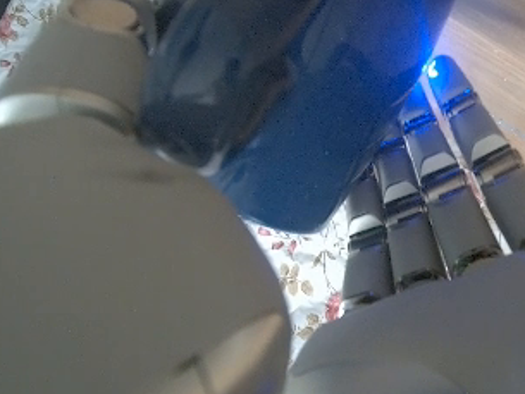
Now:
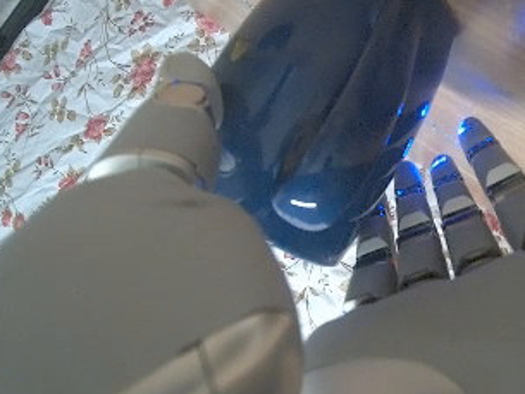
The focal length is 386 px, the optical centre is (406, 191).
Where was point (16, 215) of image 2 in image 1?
hidden
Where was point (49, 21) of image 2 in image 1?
out of view
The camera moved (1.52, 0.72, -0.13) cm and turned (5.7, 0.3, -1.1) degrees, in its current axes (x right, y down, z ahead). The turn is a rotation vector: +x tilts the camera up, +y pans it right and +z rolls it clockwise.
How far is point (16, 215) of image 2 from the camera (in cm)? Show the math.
Match in image 1: hidden, so can't triangulate
Estimated depth: about 71.5 cm
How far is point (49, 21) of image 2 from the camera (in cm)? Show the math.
Match in image 1: out of view, so can't triangulate
Estimated depth: about 76.3 cm
